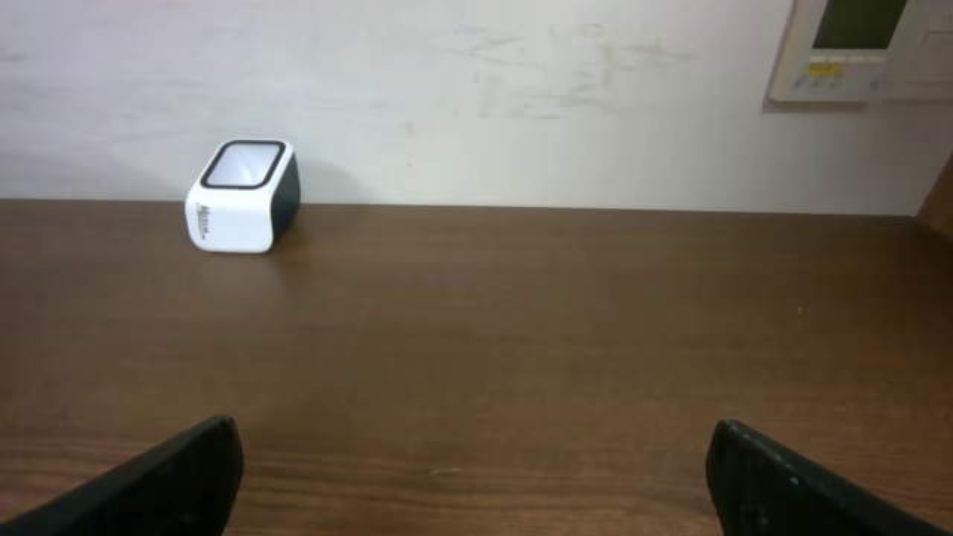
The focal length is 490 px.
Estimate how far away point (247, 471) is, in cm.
28.1
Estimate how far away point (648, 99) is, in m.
0.56
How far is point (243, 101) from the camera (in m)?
0.57
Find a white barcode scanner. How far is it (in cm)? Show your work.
Pixel: (241, 195)
Endpoints: (186, 195), (300, 195)
Apparent size = 300 − 186 = 114 px
Real size ≈ 12.0 cm
Distance from the camera = focal length × real size / apparent size = 490 × 12.0 / 114 = 51.6 cm
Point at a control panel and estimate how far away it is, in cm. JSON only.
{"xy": [871, 46], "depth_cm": 51.5}
